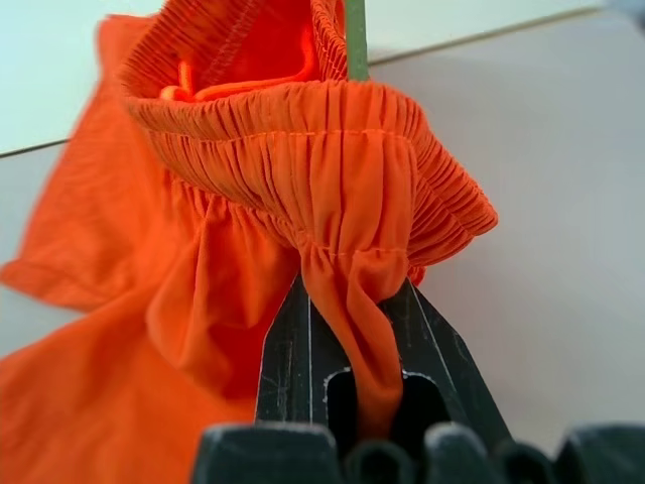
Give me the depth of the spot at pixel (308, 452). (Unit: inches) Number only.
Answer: 2
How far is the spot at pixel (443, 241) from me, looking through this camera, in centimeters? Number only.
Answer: 10
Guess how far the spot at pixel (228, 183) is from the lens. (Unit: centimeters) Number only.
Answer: 9
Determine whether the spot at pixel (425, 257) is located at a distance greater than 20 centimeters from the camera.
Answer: No.
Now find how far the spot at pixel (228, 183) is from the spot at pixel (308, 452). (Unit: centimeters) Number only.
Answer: 6
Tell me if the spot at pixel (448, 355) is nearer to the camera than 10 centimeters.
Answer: Yes.
